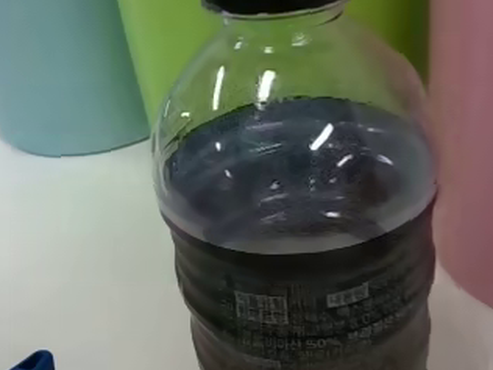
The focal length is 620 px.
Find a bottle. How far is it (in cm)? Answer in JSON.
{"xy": [297, 181], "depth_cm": 12.3}
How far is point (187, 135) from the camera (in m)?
0.129
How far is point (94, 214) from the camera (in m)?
0.347
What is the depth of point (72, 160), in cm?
40.0
